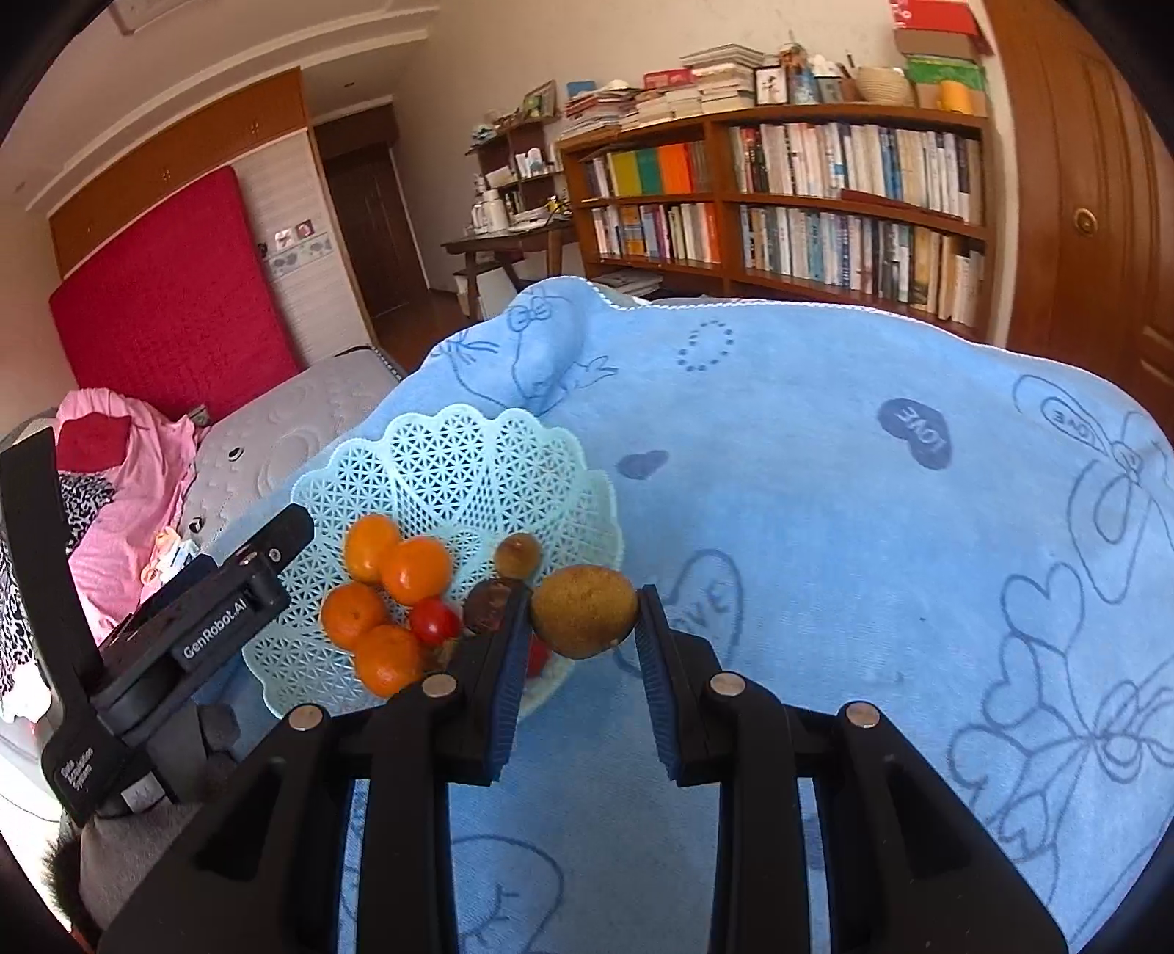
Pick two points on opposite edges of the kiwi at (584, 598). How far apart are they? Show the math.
Real span ≈ 2.5 cm
Opposite edges: (584, 565), (584, 658)
Span in the image = 658 - 565 = 93 px
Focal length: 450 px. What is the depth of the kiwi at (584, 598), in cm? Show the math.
Distance = focal length × real span / span in the image = 450 × 2.5 / 93 = 12.1 cm
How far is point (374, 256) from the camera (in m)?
4.315
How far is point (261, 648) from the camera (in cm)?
18.3
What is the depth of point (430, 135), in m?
2.968
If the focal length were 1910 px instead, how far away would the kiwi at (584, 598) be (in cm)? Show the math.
Distance = focal length × real span / span in the image = 1910 × 2.5 / 93 = 51.3 cm
